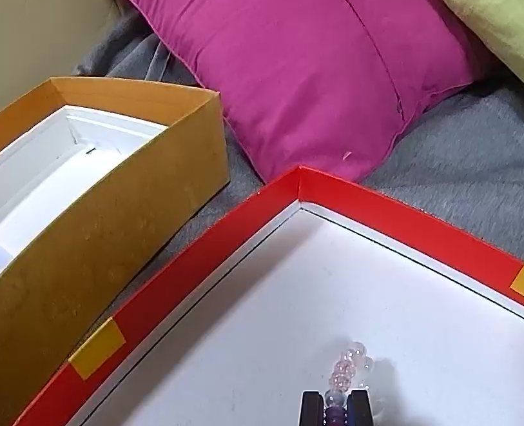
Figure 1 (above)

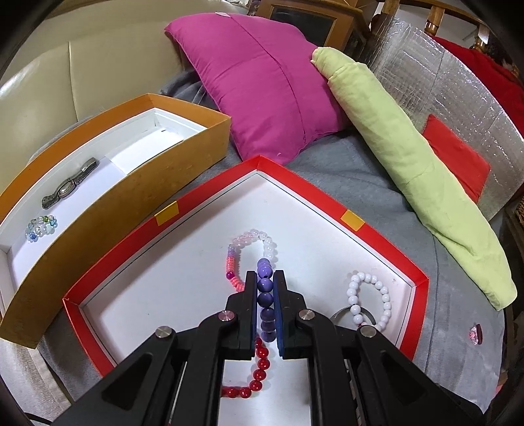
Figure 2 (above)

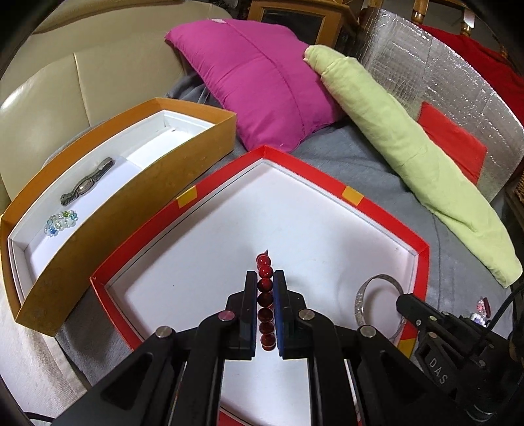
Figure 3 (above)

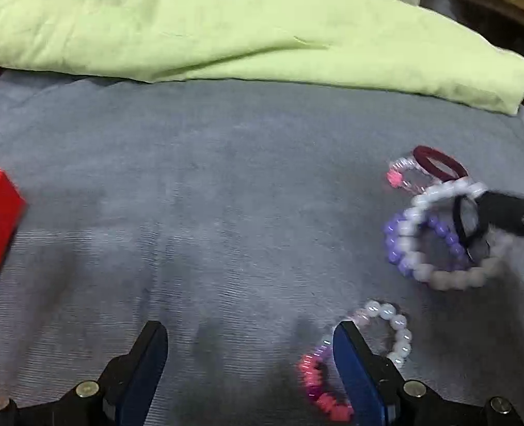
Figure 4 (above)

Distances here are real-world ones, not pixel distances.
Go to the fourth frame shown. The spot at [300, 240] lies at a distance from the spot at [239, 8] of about 291 mm.
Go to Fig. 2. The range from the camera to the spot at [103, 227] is 136 mm.
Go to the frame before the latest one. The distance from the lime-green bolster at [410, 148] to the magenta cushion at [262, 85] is 296 mm.
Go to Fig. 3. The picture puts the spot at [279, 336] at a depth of 71 mm.
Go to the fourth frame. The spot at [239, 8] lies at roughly 311 mm from the camera.
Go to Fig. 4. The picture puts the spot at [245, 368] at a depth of 122 mm.
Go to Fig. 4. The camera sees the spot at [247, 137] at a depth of 237 mm.
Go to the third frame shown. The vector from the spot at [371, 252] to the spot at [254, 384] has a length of 183 mm.
